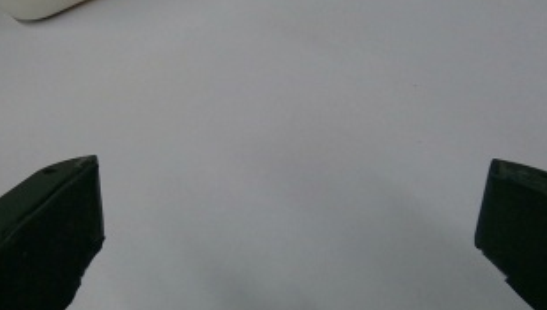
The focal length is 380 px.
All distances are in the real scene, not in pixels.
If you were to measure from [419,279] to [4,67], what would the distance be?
0.32 meters

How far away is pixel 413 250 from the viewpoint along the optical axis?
0.534 feet

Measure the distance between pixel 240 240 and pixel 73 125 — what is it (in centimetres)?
14.0

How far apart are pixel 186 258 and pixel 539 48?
0.791 ft

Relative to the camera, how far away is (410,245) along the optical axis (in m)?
0.17

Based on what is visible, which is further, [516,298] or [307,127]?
[307,127]

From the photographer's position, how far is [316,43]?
268mm

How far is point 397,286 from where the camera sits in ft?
0.51

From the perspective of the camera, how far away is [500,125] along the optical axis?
0.20 m

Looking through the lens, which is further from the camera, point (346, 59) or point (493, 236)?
point (346, 59)

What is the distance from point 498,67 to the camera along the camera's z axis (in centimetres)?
23.1

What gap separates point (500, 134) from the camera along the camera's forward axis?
0.20 meters

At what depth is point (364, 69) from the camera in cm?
24.3

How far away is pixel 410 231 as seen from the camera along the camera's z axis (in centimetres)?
16.9

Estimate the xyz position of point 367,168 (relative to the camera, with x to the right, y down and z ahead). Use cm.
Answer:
(4.6, 0.6, 19.3)

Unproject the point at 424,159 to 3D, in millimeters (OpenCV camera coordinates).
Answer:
(74, 2, 193)

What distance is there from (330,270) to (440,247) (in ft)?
0.15

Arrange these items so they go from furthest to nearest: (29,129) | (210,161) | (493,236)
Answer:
(29,129) > (210,161) > (493,236)

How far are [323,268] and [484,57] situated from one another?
17.1cm

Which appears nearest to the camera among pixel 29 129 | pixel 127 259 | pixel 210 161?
pixel 127 259

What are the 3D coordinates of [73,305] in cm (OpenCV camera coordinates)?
(-8.5, 6.4, 16.0)

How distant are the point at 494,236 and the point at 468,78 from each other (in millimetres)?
174

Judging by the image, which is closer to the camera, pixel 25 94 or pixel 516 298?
pixel 516 298
